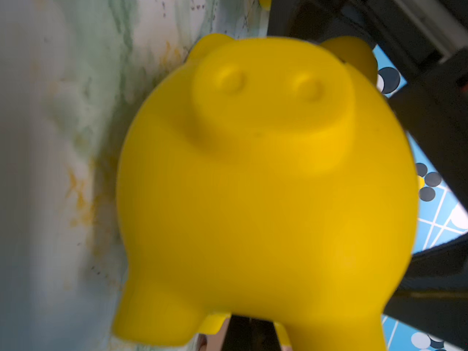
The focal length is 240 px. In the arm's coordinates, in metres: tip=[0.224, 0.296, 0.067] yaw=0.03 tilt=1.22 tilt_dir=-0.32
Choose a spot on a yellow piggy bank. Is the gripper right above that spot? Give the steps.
Yellow piggy bank: pixel (268, 181)
Where the gripper would land: (123, 250)
Error right in the picture ≈ 0.010 m
Error up in the picture ≈ 0.060 m
Picture right, in the arm's axes = (cos(yaw), sin(yaw)) = (cos(0.03), sin(0.03)) = (1.000, 0.030)
Picture up, in the arm's axes = (-sin(yaw), cos(yaw)) = (-0.030, 1.000)
Move = error right × picture right + error up × picture up = 0.010 × (1.000, 0.030) + 0.060 × (-0.030, 1.000) = (0.008, 0.060) m
New position = tip + move = (0.224, 0.296) + (0.008, 0.060) = (0.232, 0.356) m
Distance to move = √(0.008² + 0.060²) = 0.061 m
Lined up (within 0.02 m)? 0.061 ≥ 0.02, so no
